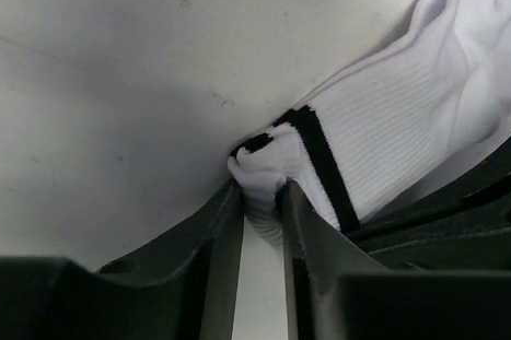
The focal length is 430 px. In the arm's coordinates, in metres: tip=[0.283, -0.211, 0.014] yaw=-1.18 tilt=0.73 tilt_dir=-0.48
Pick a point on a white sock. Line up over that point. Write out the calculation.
White sock: at (425, 98)
Going straight down, the gripper lands at: (260, 187)
Gap right in the image: about 0.076 m
Gap up in the image: about 0.019 m
Image right, in the arm's axes = (cos(yaw), sin(yaw)) = (cos(-1.18), sin(-1.18)) = (0.381, -0.925)
Image up, in the arm's axes = (-sin(yaw), cos(yaw)) = (0.925, 0.381)
Move = gap right * image right + gap up * image up = 0.076 * (0.381, -0.925) + 0.019 * (0.925, 0.381) = (0.047, -0.063) m
New position = tip + move = (0.283, -0.211) + (0.047, -0.063) = (0.330, -0.274) m
Length of the move = sqrt(0.047^2 + (-0.063)^2) = 0.079 m
Already lined up (within 0.02 m)? 0.079 >= 0.02, so no
